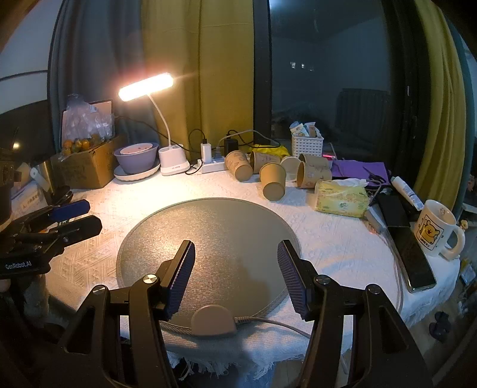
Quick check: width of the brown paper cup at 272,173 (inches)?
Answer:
2.1 in
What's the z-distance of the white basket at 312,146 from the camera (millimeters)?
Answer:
523 mm
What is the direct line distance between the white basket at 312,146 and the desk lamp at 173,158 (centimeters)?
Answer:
45.8 cm
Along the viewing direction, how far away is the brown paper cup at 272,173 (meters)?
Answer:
0.419 m
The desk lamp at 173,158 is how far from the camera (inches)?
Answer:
23.3 in
